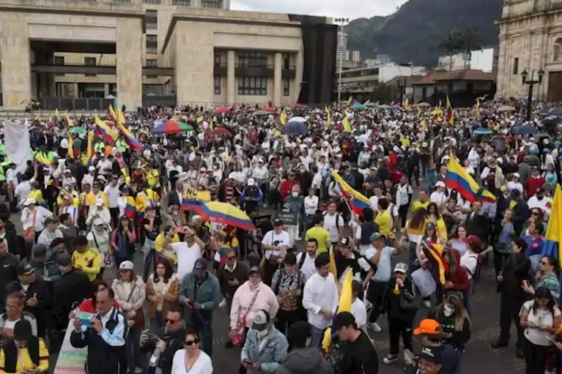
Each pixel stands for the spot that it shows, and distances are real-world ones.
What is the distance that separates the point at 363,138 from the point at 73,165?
34.7 feet

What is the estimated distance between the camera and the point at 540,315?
527 cm

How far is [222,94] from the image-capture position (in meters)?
57.5

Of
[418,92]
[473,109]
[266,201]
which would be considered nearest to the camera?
[266,201]

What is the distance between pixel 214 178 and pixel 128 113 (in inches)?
1248

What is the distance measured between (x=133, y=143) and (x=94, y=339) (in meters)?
12.0

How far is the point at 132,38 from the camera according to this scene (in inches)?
1928

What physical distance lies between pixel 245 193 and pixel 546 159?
8791mm

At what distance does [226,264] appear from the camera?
6.82m

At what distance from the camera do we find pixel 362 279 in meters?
7.49

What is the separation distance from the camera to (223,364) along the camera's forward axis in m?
6.60

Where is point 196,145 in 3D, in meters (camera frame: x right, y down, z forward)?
(-3.68, -1.85, 21.18)

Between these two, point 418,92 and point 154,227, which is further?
point 418,92

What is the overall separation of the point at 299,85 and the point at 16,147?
46767 millimetres

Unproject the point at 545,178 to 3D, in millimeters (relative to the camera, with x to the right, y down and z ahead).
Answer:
(6060, -202, 11267)

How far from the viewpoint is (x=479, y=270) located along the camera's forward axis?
9138mm

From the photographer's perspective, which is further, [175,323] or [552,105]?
[552,105]

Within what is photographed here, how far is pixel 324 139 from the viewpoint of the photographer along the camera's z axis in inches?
770

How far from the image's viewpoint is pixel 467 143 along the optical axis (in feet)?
60.6

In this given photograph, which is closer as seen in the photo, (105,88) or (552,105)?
(552,105)

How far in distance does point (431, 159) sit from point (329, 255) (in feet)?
42.0

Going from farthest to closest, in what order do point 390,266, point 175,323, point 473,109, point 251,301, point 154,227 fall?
1. point 473,109
2. point 154,227
3. point 390,266
4. point 251,301
5. point 175,323

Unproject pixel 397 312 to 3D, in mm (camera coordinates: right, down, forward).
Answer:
(1458, 1568, 6242)
